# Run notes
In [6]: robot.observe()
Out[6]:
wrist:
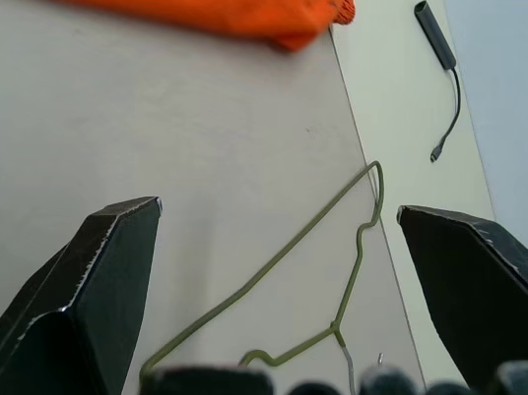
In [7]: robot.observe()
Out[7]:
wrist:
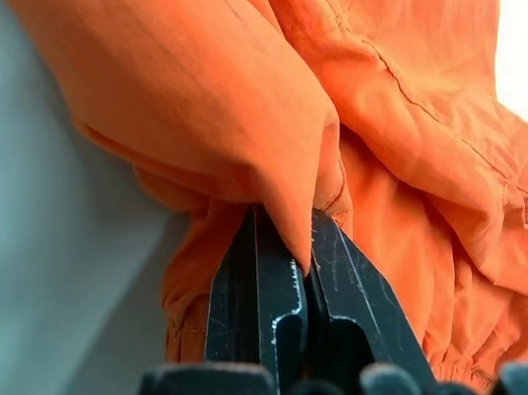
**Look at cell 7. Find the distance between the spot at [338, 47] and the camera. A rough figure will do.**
10 centimeters

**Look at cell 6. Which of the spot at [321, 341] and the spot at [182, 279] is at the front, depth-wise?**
the spot at [182, 279]

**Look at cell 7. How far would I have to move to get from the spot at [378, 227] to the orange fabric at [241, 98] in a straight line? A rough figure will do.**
8 centimeters

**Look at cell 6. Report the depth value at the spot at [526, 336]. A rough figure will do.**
6 centimeters

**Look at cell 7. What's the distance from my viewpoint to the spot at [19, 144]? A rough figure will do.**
9 centimeters

